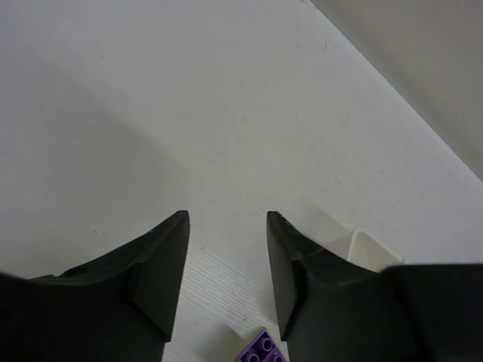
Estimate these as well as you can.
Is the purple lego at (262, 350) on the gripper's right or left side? Right!
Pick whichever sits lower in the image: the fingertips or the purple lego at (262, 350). The purple lego at (262, 350)
